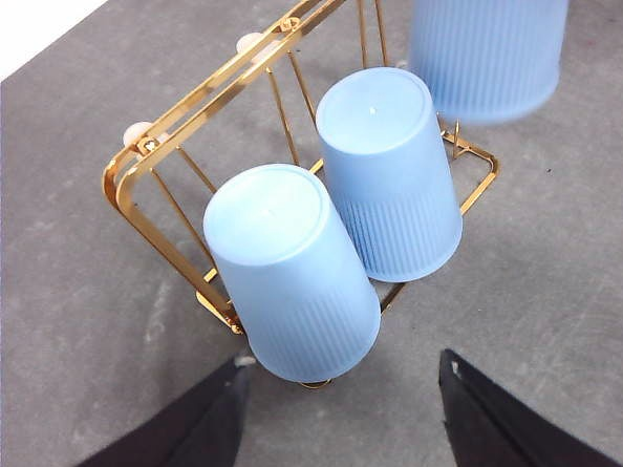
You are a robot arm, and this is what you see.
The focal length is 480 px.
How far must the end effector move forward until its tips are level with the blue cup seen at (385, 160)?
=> 0.116 m.
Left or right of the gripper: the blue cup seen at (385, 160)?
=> Right.
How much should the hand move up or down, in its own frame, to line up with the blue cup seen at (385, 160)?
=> 0.034 m up.
